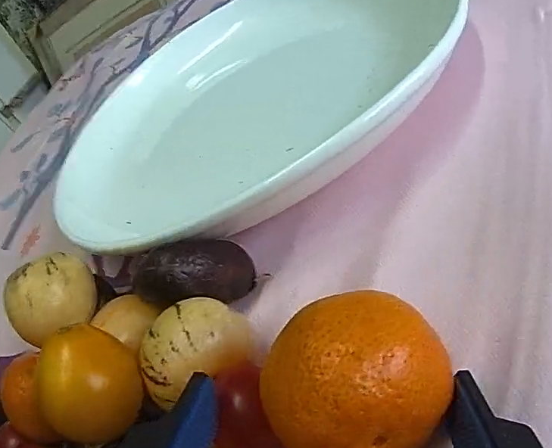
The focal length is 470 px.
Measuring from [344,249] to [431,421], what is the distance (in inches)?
3.30

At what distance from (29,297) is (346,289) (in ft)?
0.400

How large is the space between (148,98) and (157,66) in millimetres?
29

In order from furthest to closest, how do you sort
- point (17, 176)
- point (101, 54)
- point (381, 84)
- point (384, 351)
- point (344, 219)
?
1. point (101, 54)
2. point (17, 176)
3. point (381, 84)
4. point (344, 219)
5. point (384, 351)

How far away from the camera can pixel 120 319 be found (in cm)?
16.8

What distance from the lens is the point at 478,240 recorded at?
14.2cm

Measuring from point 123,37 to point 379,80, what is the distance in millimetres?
495

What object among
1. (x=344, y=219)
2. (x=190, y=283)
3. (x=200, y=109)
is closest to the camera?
(x=190, y=283)

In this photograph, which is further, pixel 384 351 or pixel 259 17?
pixel 259 17

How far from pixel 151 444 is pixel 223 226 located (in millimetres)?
92

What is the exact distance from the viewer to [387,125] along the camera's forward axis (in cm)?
16.0

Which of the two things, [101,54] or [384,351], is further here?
[101,54]

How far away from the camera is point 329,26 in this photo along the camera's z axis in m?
0.288

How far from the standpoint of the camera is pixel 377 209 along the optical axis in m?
0.174

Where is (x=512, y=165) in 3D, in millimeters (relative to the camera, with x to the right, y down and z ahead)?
(85, -23, 153)

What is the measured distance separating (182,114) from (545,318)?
262mm

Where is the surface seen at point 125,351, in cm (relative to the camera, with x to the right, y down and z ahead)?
(-4.8, 3.9, 13.8)

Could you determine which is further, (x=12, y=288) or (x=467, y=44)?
(x=467, y=44)

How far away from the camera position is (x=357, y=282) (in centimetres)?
15.7

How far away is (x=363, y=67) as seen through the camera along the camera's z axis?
0.235 meters

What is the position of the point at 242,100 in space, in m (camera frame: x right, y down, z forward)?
(-0.021, -0.075, 0.278)

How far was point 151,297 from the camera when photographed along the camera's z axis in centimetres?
16.6

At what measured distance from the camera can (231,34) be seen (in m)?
0.336
